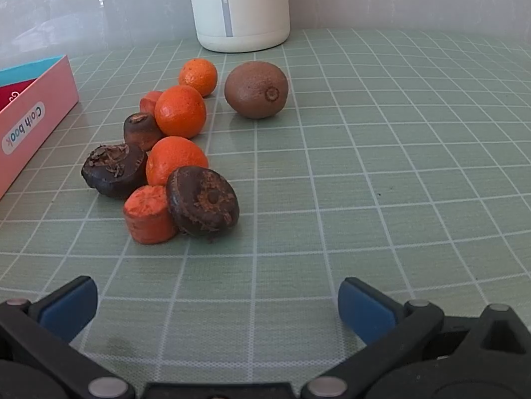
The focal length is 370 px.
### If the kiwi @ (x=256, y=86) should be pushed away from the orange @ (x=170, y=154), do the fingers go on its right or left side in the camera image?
left

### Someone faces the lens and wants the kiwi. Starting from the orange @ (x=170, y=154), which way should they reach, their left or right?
left

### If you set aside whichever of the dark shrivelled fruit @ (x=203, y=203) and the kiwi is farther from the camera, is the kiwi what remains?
no

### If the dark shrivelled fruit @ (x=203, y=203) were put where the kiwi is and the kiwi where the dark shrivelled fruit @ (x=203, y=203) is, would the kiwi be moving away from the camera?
no

